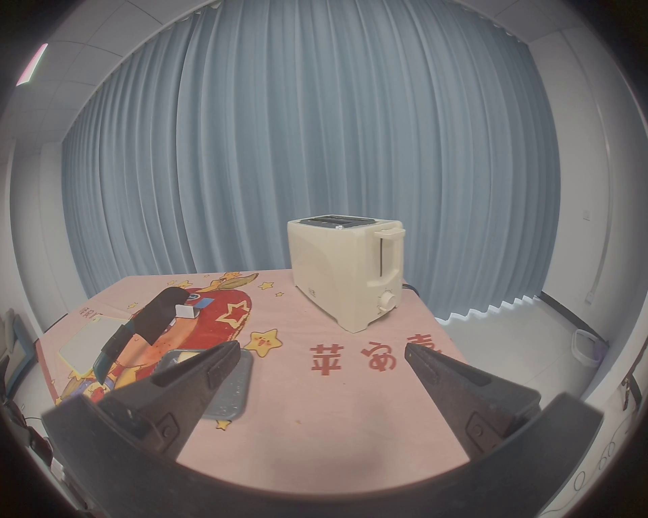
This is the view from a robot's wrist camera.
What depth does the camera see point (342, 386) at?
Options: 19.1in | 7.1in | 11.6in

7.1in

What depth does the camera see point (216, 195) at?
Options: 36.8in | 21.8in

36.8in

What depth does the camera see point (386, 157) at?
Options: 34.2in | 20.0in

34.2in

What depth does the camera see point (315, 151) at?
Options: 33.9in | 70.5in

33.9in

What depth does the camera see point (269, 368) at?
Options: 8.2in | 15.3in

8.2in

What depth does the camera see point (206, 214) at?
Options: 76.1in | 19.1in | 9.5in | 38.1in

38.1in

